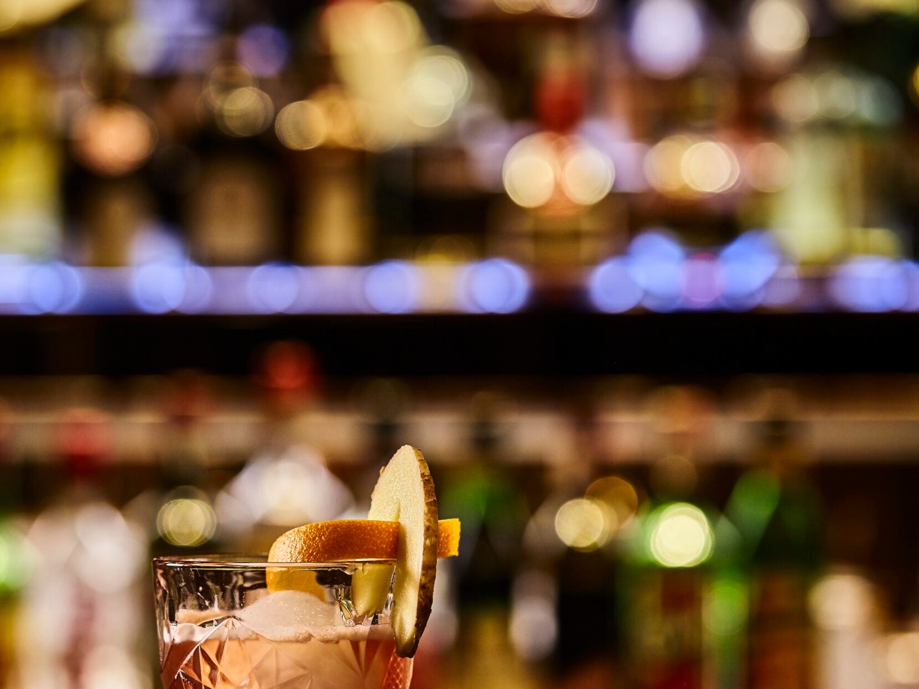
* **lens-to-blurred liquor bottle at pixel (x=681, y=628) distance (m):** 1.6
